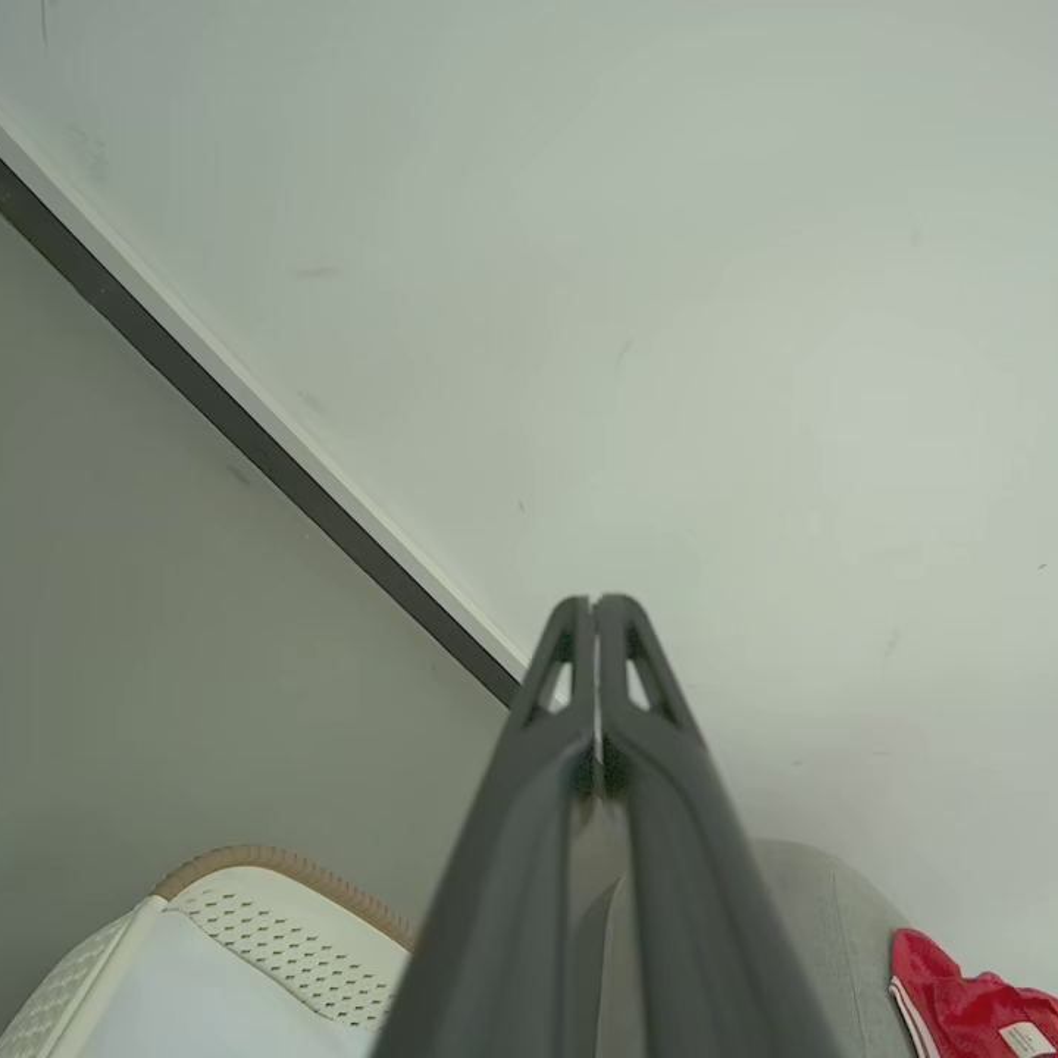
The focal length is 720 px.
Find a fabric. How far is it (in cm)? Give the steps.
Pixel: (973, 1019)
Opposite edges: (891, 993), (1042, 993)
Apparent size = 1042 - 891 = 151 px
True size ≈ 11.0 cm
Depth = focal length * true size / apparent size = 720 * 11.0 / 151 = 52.5 cm
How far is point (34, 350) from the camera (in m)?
0.573
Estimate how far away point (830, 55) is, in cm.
48.2
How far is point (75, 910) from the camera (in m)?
0.433
